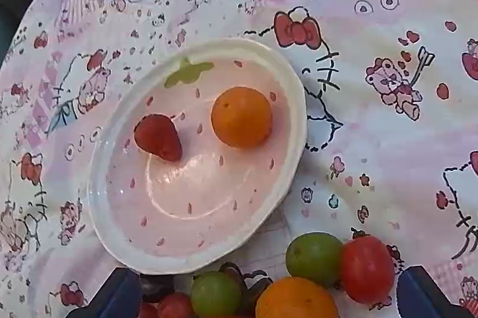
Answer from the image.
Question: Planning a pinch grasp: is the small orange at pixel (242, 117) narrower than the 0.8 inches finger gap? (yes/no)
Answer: no

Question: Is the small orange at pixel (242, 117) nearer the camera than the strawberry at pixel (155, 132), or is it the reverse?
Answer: the small orange

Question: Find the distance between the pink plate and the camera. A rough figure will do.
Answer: 11 inches

